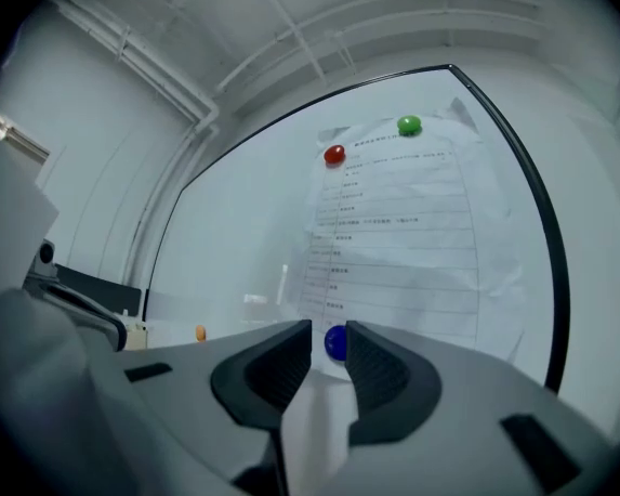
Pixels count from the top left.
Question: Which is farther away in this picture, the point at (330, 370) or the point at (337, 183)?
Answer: the point at (337, 183)

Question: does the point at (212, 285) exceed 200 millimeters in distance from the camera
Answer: yep

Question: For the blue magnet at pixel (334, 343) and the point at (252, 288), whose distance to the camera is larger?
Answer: the point at (252, 288)

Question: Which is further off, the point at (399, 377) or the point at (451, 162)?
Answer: the point at (451, 162)

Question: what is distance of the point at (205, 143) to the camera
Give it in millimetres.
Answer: about 1533 millimeters

